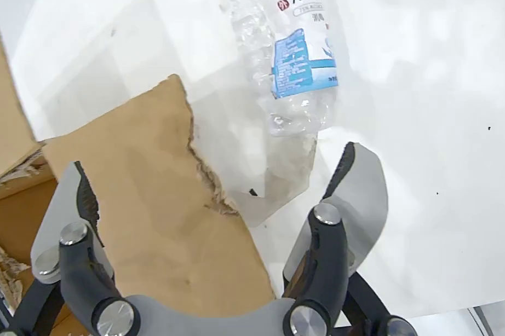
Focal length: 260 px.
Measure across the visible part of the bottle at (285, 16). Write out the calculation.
Physical size ≈ 7.5 cm
Opposite edges: (235, 35), (322, 3)
Apparent size = √((322 - 235)² + (35 - 3)²) = 93 px
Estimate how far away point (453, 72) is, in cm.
18.7
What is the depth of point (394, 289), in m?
0.25
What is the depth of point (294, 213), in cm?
28.5
